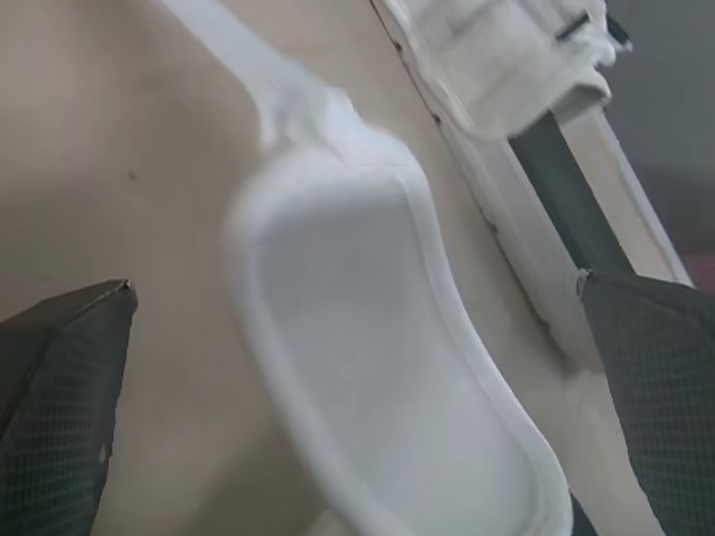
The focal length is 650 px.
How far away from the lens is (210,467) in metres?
0.112

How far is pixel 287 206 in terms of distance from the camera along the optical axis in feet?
0.305

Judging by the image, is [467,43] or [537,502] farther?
[467,43]

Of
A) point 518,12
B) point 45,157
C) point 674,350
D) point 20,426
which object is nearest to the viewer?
point 20,426

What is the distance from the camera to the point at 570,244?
28.6cm

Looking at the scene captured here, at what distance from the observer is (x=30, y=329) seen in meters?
0.070

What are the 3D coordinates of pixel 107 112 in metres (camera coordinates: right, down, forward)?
(-0.051, -0.032, 0.130)

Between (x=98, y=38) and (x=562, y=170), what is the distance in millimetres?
242

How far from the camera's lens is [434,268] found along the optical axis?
118 millimetres

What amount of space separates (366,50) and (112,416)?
207 millimetres

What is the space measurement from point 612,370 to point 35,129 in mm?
106

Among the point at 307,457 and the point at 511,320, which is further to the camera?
the point at 511,320

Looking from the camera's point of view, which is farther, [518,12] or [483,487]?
[518,12]

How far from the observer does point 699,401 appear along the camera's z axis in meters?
0.075

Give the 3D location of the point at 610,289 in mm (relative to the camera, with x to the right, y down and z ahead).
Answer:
(36, 3, 96)

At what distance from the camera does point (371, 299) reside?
0.107 metres

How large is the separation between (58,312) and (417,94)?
0.765 ft

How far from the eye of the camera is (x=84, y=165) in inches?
4.75

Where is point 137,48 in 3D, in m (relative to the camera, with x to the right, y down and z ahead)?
(-0.050, -0.050, 0.144)

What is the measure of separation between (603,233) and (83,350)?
0.977ft

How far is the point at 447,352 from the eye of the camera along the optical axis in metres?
0.116

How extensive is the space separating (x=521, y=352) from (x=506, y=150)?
0.083m

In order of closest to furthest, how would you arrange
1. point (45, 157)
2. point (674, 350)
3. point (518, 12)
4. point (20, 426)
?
1. point (20, 426)
2. point (674, 350)
3. point (45, 157)
4. point (518, 12)
